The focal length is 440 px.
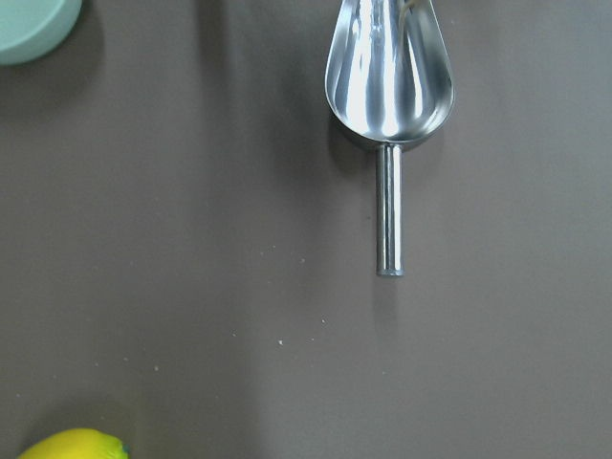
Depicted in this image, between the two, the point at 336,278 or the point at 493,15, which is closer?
the point at 336,278

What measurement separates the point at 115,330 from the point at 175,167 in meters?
0.135

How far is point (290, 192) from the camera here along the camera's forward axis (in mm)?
358

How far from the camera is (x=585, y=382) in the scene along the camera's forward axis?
34.9 cm

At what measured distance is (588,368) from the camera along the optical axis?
0.350 m

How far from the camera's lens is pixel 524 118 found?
0.370 m

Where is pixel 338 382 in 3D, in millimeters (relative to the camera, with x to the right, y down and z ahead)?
(24, 119, 343)

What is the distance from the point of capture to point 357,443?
1.110 feet

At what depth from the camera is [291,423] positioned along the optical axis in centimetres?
33.8

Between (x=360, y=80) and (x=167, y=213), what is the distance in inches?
7.25

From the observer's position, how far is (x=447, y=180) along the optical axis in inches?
14.28

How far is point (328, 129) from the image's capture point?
1.194 ft

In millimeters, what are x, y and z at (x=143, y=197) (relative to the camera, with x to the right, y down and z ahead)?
(-130, -24, 353)

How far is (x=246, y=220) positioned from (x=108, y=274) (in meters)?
0.115

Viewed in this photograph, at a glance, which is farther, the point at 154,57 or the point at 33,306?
the point at 154,57

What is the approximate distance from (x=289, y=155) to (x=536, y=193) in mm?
206

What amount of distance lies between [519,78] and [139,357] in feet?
1.260

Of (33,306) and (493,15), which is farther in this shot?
(493,15)

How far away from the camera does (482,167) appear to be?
36.5cm

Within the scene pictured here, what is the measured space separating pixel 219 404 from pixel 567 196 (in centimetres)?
32.6

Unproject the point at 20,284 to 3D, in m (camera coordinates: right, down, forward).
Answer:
(-0.223, 0.044, 0.343)
